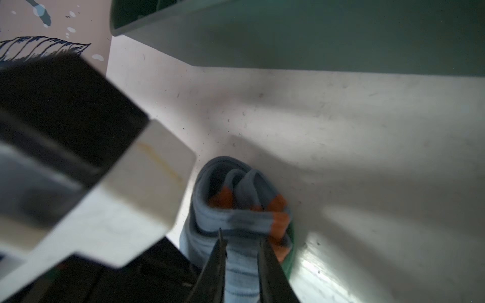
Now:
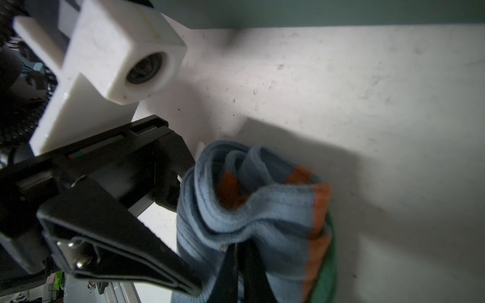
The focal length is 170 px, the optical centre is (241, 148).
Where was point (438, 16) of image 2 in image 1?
[348, 67]
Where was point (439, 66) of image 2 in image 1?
[354, 96]
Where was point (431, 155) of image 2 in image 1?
[355, 153]
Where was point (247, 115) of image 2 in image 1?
[238, 131]
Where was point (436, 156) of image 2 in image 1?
[358, 153]
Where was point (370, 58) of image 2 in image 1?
[316, 90]
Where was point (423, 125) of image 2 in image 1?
[349, 133]
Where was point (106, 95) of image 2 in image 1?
moved
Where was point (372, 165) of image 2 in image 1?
[323, 162]
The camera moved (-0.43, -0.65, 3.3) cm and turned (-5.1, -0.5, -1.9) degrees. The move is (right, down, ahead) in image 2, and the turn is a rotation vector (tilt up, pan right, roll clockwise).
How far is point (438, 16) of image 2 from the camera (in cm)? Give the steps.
In image 1: (348, 67)
Lens distortion: small, but non-square pixels can throw off triangulation
Depth: about 5.8 cm
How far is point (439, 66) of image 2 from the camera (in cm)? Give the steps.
In image 1: (354, 96)
Lens distortion: small
With the camera's turn undone = (354, 96) rotated by (5.1, 0.5, 1.9) degrees = (362, 83)
Parallax in x = 362 - 439 = -77 px
Pixels from centre = 362 - 241 = 121 px
Depth = (focal length * move right - pixels from centre * move ahead) / parallax = (170 * (-0.43) - 121 * 3.3) / (-77) = (-73.1 - 399.3) / (-77) = -472.4 / (-77) = 6.1 cm
